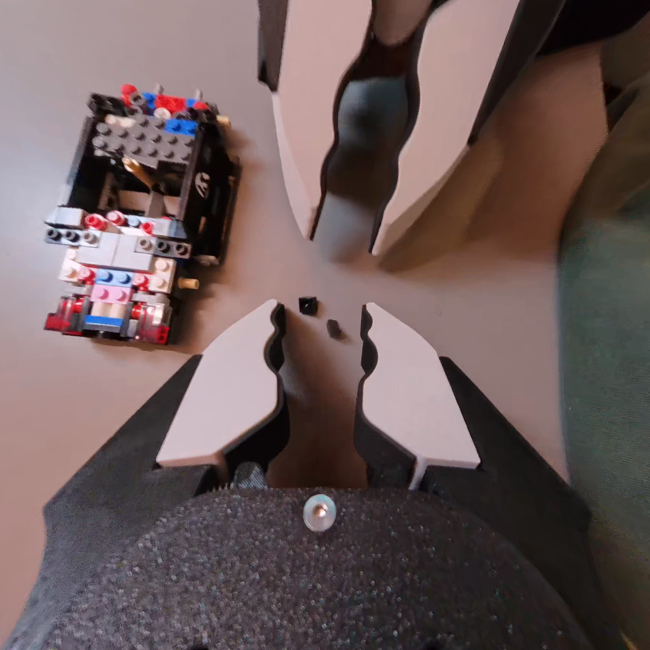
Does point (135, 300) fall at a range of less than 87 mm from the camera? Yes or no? no
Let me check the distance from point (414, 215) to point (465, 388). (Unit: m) 0.081 m
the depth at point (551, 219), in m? 0.164 m
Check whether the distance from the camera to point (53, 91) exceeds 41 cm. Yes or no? no
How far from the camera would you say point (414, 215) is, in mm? 124 mm
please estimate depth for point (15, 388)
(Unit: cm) 13.2 cm
